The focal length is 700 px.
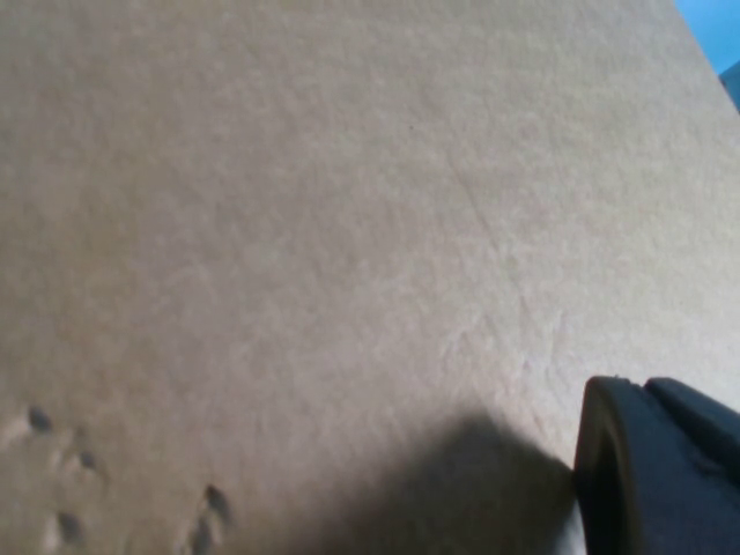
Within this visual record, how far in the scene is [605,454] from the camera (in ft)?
0.320

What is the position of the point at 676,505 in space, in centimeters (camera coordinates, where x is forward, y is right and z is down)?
(7.7, 3.4, 2.4)

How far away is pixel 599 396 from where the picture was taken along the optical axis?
0.352 ft

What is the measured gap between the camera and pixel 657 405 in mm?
104

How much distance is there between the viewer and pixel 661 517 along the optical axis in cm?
7.5

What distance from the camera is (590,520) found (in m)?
0.106

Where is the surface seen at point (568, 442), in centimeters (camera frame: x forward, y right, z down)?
(12.5, 3.6, 2.8)

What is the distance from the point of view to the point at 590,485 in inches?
4.18

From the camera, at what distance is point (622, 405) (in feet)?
0.334

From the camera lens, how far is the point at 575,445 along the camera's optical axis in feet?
0.401

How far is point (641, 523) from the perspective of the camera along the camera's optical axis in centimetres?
7.4
